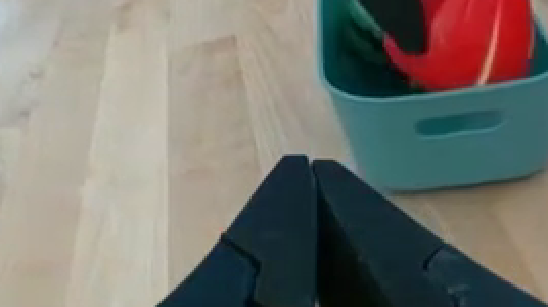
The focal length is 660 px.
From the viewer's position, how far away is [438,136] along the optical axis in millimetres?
269

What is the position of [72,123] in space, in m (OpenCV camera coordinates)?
(-0.125, -0.019, 0.407)

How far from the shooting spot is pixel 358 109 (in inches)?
10.53

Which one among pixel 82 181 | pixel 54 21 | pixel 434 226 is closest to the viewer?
pixel 434 226

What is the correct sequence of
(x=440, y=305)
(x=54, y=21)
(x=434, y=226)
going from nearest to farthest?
(x=440, y=305) < (x=434, y=226) < (x=54, y=21)

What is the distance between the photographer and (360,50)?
1.105 feet

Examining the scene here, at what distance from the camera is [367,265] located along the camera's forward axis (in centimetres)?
7.4

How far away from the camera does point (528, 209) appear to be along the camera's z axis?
275 mm

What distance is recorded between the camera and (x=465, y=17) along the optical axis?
26.0cm

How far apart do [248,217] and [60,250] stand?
25.7cm

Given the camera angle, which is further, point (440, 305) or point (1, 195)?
point (1, 195)

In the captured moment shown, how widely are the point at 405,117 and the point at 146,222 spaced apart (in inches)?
5.34

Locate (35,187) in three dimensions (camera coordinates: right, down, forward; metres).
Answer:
(-0.131, 0.018, 0.363)

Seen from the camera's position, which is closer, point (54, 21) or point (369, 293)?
point (369, 293)

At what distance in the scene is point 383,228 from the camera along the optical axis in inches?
3.20

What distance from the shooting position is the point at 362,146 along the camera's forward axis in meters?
0.28

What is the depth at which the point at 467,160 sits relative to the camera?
276 millimetres

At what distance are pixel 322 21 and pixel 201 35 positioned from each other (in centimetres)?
16.1

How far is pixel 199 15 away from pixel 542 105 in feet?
0.96

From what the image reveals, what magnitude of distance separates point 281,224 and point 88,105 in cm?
36.1

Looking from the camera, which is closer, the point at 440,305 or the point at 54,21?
the point at 440,305

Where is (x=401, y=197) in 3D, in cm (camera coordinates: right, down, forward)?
(5.6, 1.9, 29.5)

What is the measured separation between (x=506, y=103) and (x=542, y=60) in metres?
0.04
